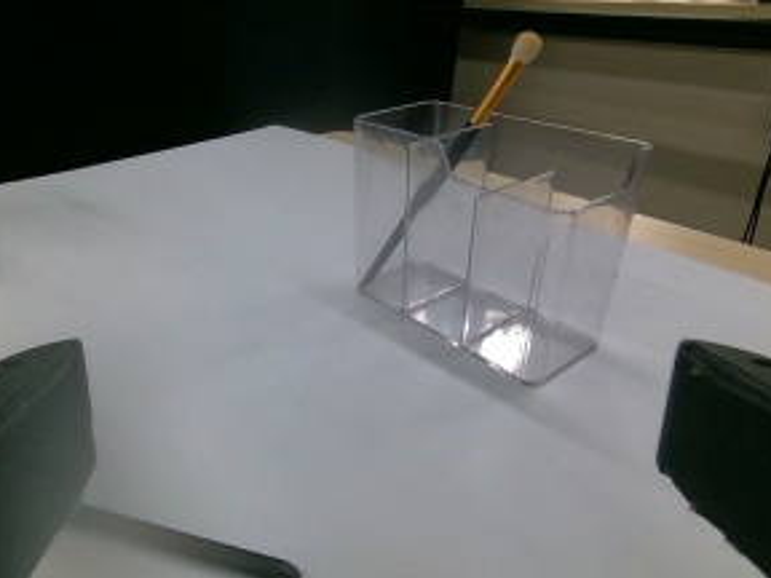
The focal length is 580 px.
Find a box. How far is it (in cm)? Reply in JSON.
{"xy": [501, 239], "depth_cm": 24.6}
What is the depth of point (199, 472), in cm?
22.8
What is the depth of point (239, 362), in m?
0.290
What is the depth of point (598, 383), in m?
0.266
